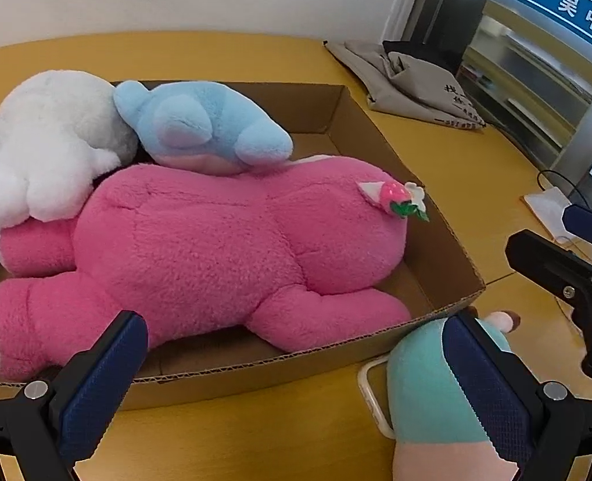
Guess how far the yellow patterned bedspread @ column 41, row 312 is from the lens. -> I can't tell, because I don't see any yellow patterned bedspread.
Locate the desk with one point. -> column 243, row 477
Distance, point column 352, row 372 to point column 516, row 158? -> The distance is about 691mm.
